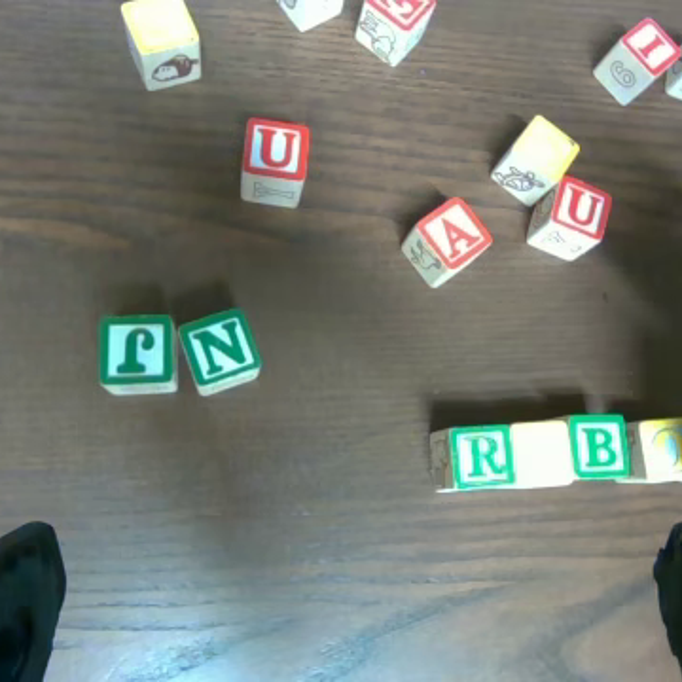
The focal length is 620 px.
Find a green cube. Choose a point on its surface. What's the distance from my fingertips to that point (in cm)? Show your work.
Where the fingertips would meet: at (349, 559), depth ≈ 9.5 cm
Green cube: at (218, 338), depth ≈ 26.9 cm
Forward = object depth - fingertip depth = 26.9 - 9.5 = 17.4 cm
Right of the fingertips ≈ -5.9 cm
Down from the fingertips ≈ -3.5 cm
Straight-line distance = √(forward² + right² + down²) = √(17.4² + (-5.9)² + (-3.5)²) = 18.7 cm
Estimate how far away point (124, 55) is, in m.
0.322
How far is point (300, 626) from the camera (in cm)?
27.8
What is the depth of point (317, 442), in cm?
29.8
